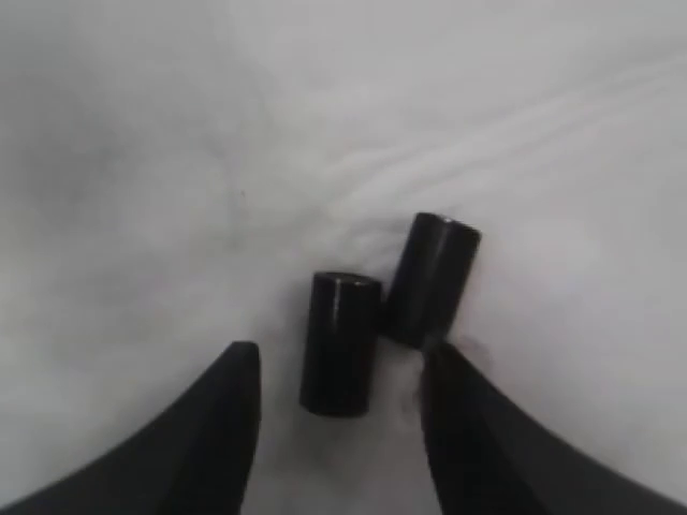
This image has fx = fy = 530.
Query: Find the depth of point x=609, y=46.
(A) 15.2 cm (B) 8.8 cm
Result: A
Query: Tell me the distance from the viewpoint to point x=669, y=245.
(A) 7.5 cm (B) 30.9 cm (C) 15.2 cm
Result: C
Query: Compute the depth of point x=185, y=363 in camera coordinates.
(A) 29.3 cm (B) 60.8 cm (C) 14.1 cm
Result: C
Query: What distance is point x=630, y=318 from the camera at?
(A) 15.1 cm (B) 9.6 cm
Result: A
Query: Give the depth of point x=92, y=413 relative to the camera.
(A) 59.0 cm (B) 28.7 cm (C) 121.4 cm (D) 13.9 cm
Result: D
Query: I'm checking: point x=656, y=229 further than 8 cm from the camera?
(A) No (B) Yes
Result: B
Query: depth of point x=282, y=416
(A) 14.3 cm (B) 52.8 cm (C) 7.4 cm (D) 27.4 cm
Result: A
